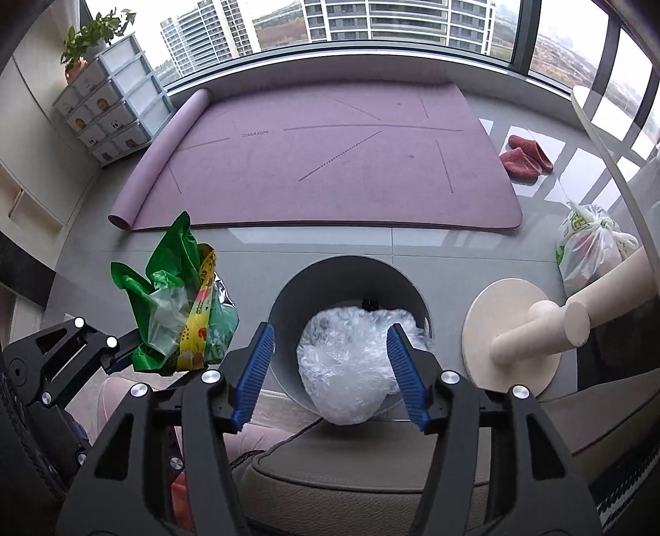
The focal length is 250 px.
Estimate how far from the lens the spot at pixel (500, 120) is. Report lengths in millimeters. Number only.
Answer:
920
Which sits in front relative to the camera, the spot at pixel (402, 89) or the spot at pixel (508, 383)?
Answer:
spot at pixel (508, 383)
Could you check if the bin at (342, 276) is closer to the camera than 200 mm? Yes or no?
Answer:
No
From where the camera is, is the spot at pixel (274, 296) the more distant one compared to the purple mat at (330, 157)? Yes or no?
Answer:
No
Can you measure the bin at (342, 276) to the purple mat at (330, 157)? Report lengths in millimeters. Number only.
Answer:
594
